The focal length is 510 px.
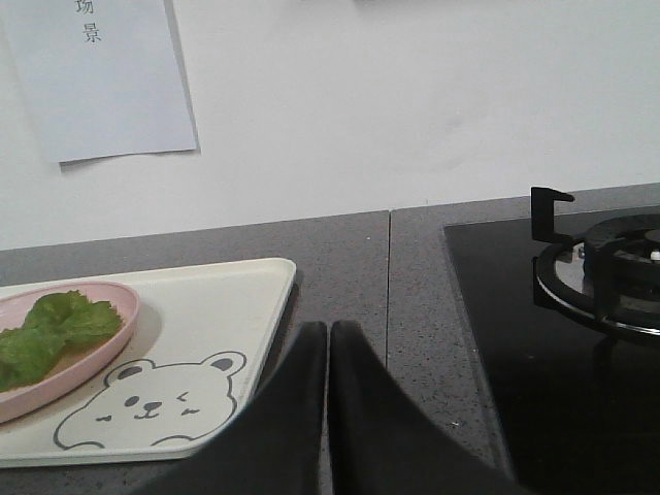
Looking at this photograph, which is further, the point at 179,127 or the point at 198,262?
the point at 179,127

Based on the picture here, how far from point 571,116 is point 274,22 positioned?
1.229 feet

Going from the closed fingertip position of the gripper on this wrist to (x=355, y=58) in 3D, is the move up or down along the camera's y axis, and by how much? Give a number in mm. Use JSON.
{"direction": "up", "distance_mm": 238}

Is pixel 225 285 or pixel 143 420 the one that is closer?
pixel 143 420

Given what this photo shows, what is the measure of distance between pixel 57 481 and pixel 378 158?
49.3 cm

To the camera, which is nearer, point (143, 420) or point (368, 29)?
point (143, 420)

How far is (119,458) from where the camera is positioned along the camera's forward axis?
0.949 feet

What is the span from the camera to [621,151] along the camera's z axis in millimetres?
631

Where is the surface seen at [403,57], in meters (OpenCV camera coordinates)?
(0.090, -0.207, 0.620)

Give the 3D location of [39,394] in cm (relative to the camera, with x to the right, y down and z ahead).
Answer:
(-18.7, 10.7, 33.7)

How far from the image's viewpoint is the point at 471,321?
1.251 ft

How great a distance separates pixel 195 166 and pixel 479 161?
0.372 m

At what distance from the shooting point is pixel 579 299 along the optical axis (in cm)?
36.9

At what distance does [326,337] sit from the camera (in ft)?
0.364

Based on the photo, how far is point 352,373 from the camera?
91 millimetres

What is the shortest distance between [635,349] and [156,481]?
33.7 centimetres

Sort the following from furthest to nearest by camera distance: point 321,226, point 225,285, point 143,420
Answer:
1. point 321,226
2. point 225,285
3. point 143,420

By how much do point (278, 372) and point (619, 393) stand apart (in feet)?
0.865

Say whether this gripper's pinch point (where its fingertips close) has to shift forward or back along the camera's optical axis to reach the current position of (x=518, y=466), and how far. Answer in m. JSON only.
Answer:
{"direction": "forward", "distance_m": 0.127}

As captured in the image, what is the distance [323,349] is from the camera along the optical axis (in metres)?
0.101

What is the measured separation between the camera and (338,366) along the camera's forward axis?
3.75 inches

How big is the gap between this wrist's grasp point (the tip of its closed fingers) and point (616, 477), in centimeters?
18.9

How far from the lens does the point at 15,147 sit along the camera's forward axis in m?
0.711

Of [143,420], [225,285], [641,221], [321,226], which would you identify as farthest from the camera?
[321,226]

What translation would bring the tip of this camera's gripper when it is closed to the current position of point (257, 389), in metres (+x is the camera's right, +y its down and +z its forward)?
(-0.047, 0.076, 0.222)

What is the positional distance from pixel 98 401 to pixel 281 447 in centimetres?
33.3

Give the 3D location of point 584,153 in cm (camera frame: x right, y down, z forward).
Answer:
(31.4, -9.4, 63.7)
